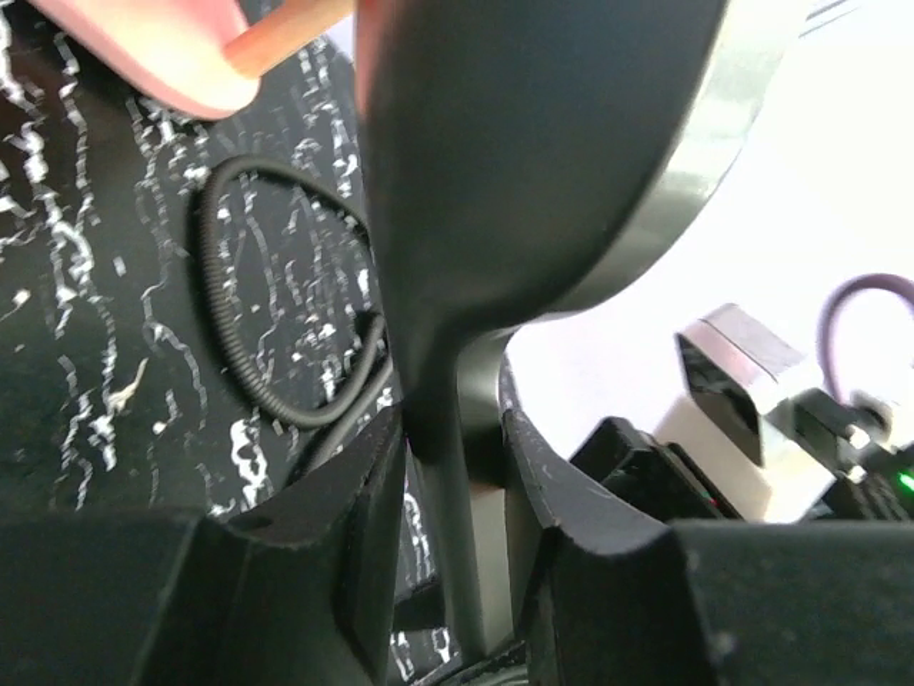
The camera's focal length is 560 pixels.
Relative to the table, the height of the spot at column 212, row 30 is 1.2 inches.
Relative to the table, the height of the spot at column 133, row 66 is 0.9 inches.
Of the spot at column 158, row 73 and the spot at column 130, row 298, the spot at column 158, row 73 is higher.
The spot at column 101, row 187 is 0.0 inches above the table.
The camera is 10.6 inches above the table.
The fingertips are 8.1 inches off the table.
